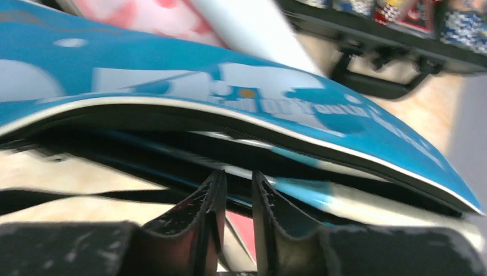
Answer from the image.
Prompt: Is the blue cover at pixel (73,60) closer to the image's left edge than to its right edge?
Response: yes

Prompt: Where would you grab the pink cover at pixel (165,17), its left or right side, to pull it in toward the middle of the image?
Response: right

